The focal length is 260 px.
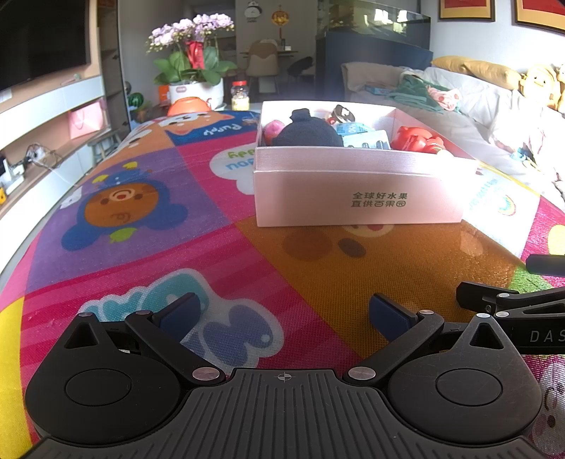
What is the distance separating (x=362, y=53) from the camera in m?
1.67

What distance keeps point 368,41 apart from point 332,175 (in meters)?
2.15

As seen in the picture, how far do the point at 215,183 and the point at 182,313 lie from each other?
0.19 meters

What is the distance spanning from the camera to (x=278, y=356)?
0.424 ft

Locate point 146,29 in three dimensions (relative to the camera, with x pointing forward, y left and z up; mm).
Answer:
(2381, 1839, 2716)

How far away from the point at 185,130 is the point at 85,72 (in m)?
2.29

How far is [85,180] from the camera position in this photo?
0.28 metres

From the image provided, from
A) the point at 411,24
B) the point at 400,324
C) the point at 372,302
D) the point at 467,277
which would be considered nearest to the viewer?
the point at 400,324

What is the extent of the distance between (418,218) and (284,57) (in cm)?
413.3

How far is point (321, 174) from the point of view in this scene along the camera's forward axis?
18.8 centimetres

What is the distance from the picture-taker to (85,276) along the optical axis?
0.16 metres

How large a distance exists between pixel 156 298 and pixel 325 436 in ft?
0.49

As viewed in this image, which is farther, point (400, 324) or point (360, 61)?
point (360, 61)

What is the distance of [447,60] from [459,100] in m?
0.42

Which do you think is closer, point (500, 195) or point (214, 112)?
point (500, 195)

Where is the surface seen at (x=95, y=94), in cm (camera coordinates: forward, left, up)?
(163.3, 163.7, 120.7)

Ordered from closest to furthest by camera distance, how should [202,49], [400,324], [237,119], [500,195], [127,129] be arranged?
[400,324] → [500,195] → [237,119] → [202,49] → [127,129]

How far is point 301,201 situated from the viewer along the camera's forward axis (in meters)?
0.20

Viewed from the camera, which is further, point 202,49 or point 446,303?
point 202,49

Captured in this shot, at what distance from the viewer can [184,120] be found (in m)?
0.43

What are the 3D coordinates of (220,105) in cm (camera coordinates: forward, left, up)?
(111.9, 29.4, 59.7)

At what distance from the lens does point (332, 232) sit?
21.1 cm

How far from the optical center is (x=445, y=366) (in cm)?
5.5
